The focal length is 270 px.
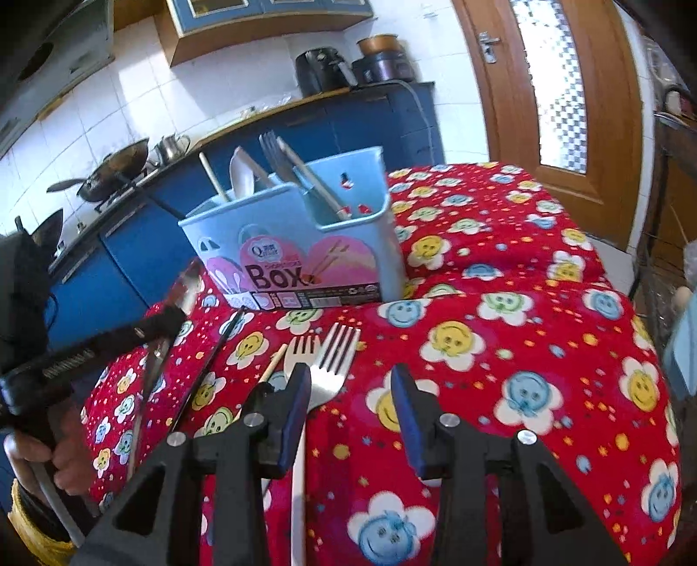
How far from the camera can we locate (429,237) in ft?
0.814

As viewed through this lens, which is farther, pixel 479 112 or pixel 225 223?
pixel 479 112

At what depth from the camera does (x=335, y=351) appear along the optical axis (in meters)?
0.181

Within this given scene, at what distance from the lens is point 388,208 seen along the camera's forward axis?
0.180m

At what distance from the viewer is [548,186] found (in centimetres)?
98.7

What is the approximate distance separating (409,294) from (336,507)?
18.1cm

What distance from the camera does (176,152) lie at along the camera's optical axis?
2.647 ft

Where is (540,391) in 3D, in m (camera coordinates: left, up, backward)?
(-0.106, -0.049, -0.114)

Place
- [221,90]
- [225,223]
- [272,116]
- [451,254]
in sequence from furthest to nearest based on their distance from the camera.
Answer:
[221,90], [272,116], [451,254], [225,223]

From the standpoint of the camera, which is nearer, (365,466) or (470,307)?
(365,466)

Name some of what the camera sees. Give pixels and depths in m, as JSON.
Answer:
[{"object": "white plastic fork", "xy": [301, 348], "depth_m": 0.191}, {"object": "wooden chopstick", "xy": [272, 364], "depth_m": 0.188}, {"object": "metal fork", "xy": [333, 362], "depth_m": 0.174}, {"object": "light blue utensil box", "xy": [296, 248], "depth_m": 0.191}, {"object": "red smiley tablecloth", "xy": [501, 331], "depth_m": 0.152}, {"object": "black chopstick", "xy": [202, 373], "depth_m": 0.206}]

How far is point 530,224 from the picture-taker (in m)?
0.223

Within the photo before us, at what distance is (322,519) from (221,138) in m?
0.855

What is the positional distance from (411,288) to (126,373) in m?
0.357

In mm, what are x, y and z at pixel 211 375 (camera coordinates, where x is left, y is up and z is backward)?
(119, -63, -203)

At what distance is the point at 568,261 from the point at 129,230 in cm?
89.1

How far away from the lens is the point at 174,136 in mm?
782

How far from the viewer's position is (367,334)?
188mm
